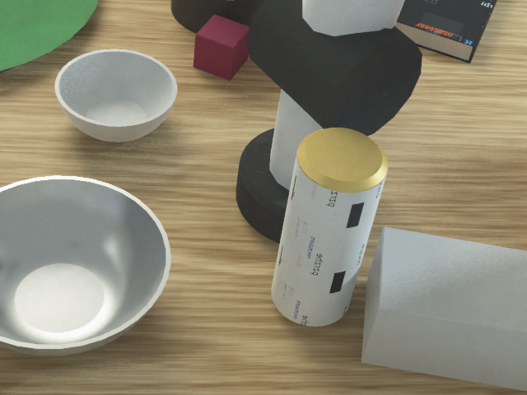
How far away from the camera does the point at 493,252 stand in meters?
0.614

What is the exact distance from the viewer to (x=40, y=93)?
760 mm

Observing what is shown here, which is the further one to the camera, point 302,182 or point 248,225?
point 248,225

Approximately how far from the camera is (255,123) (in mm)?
763

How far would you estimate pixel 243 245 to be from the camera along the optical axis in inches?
26.44

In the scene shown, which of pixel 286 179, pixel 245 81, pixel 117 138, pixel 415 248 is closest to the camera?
pixel 415 248

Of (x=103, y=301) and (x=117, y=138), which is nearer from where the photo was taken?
(x=103, y=301)

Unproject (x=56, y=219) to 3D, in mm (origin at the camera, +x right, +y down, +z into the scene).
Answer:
(-138, 15, 643)

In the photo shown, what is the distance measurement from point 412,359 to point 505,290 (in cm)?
7.2

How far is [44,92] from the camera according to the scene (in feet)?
2.496

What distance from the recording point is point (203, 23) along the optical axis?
2.713ft

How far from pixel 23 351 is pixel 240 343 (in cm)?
13.8

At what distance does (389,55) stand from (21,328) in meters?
0.281

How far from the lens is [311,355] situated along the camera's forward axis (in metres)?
0.613

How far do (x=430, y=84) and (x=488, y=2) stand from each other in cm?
12.4

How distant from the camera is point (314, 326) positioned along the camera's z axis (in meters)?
0.623

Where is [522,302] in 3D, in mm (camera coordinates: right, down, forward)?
(158, 64, 588)
